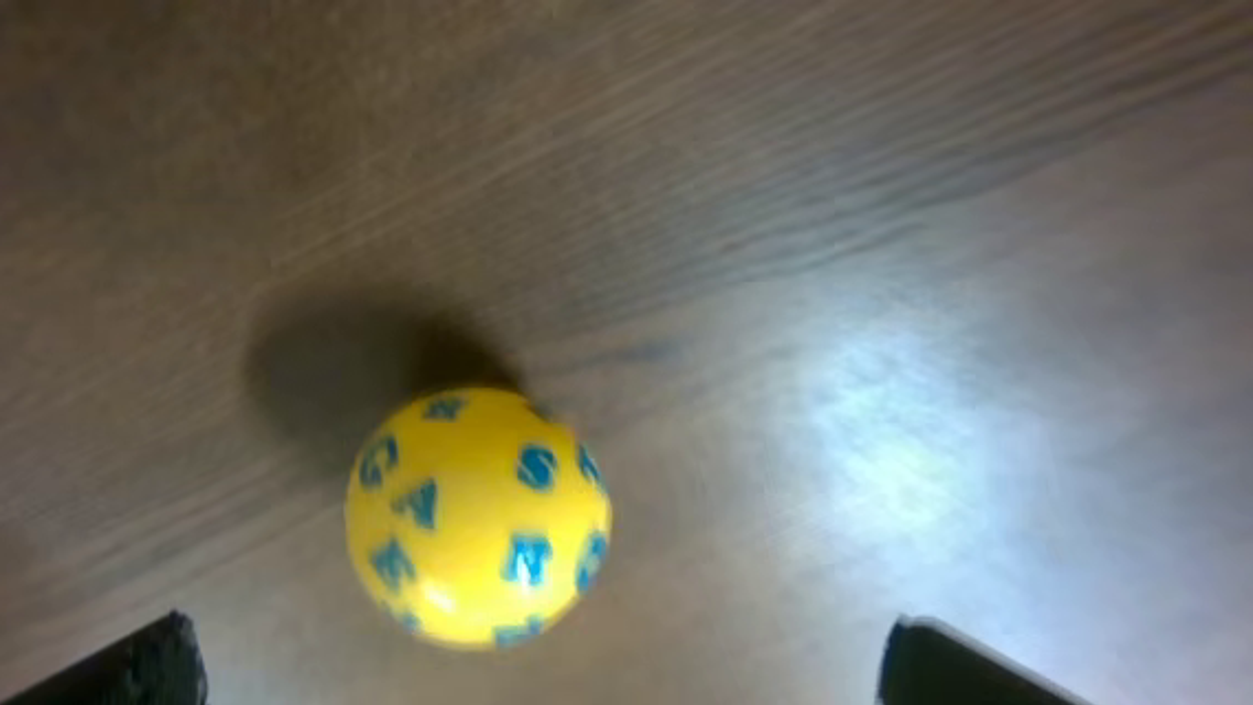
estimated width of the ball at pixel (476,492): 5.9 centimeters
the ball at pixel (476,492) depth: 15.2 centimeters
